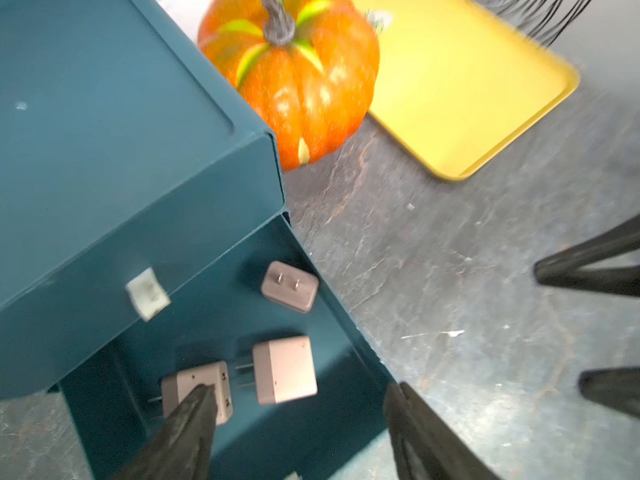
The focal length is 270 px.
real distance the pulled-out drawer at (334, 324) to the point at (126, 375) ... 18.2 centimeters
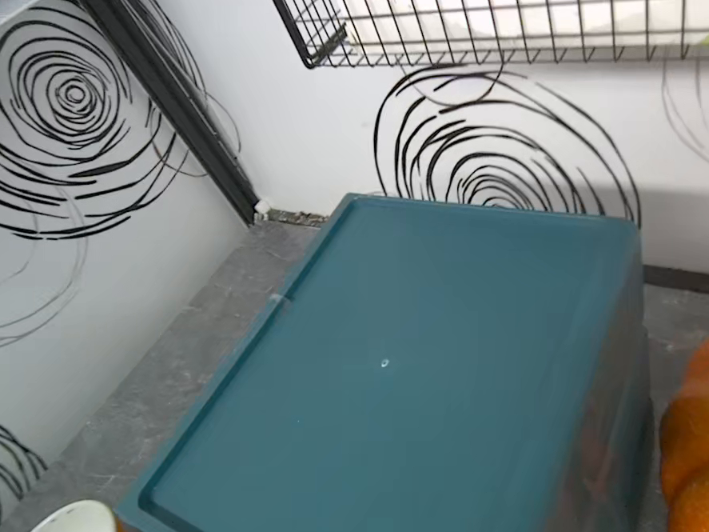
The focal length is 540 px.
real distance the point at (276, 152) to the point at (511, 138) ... 36.8 centimeters
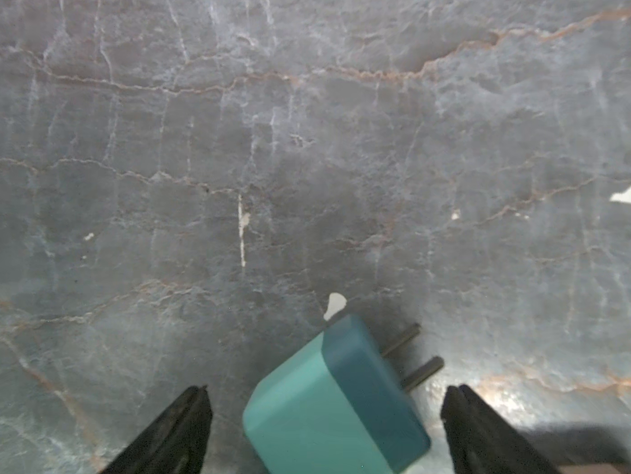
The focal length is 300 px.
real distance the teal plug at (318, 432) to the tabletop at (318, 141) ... 9.2 centimeters
